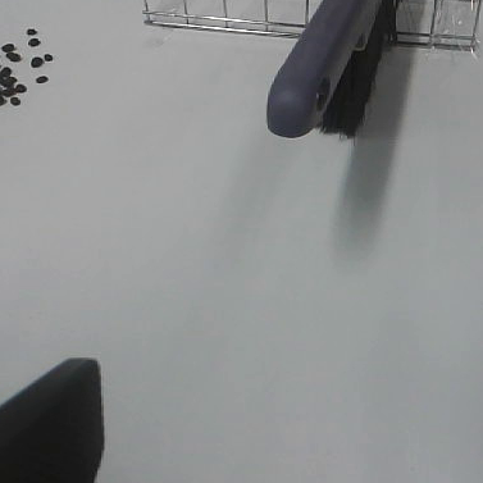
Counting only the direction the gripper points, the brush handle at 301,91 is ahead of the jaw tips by two hundred thirty millimetres.
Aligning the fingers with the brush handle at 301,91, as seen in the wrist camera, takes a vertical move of twenty-five millimetres up.
